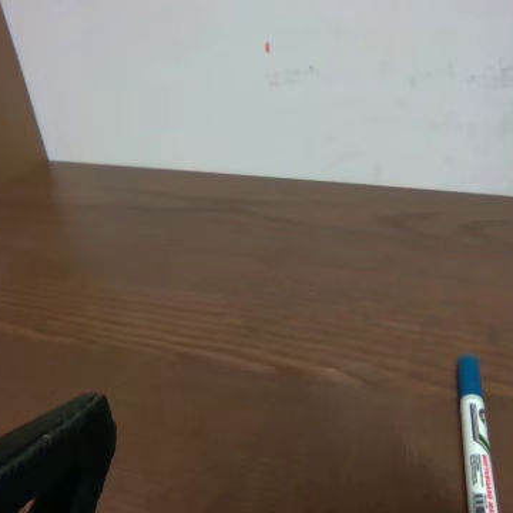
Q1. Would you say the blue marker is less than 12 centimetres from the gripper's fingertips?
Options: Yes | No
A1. No

